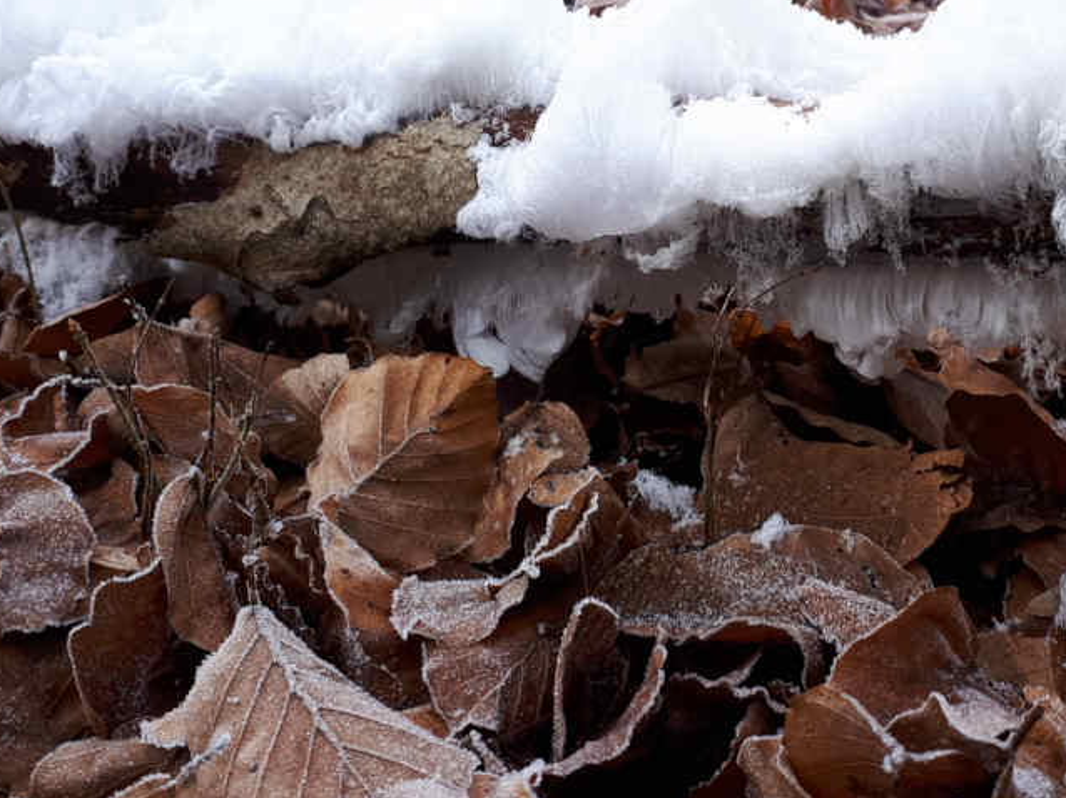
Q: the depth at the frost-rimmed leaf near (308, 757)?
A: About 45.5 cm.
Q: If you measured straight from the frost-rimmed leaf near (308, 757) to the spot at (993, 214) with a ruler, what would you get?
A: About 21.8 cm.
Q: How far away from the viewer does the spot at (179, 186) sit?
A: About 56.2 cm.
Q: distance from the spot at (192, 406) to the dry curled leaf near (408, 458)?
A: About 6.8 cm.
